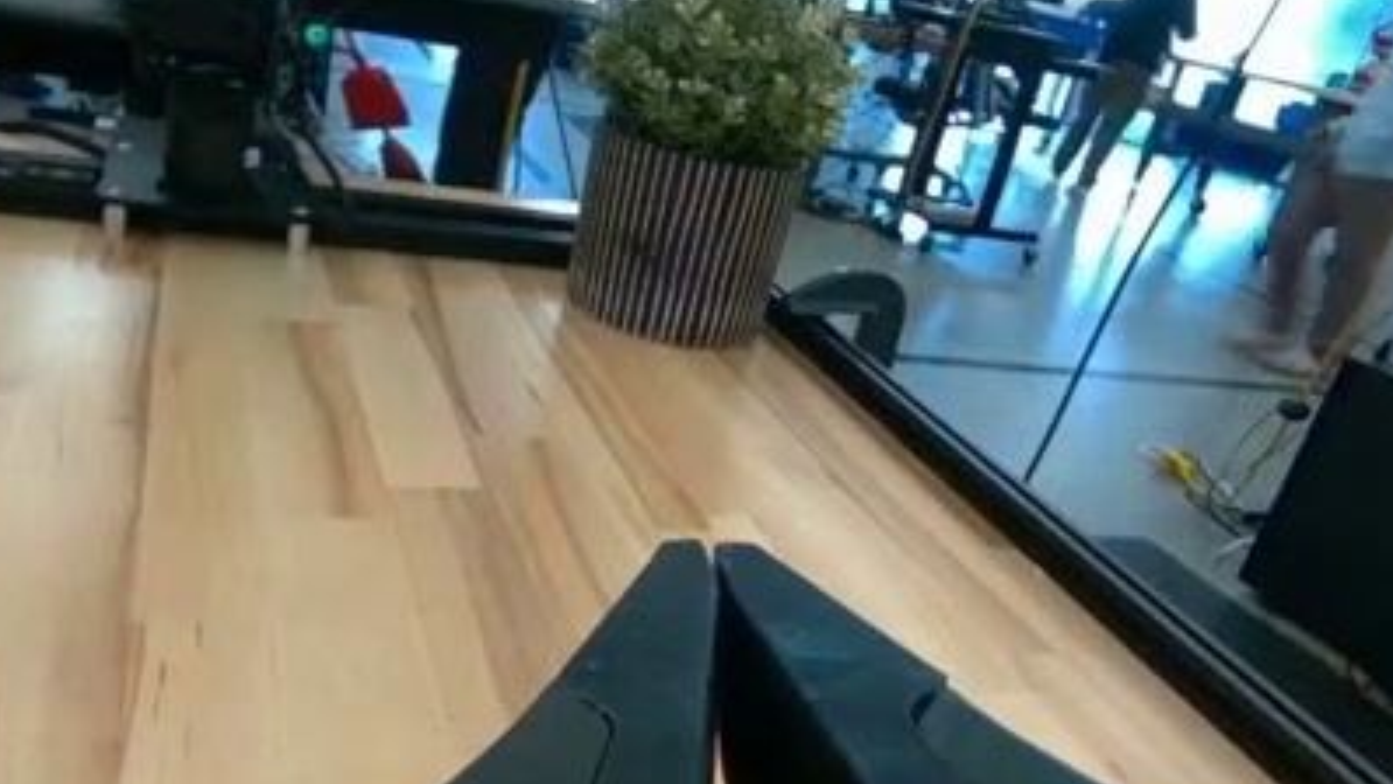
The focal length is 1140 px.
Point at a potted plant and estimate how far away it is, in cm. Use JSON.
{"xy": [719, 68], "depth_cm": 62.9}
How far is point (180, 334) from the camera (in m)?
0.558
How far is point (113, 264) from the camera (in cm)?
62.2
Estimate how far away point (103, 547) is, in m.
0.387
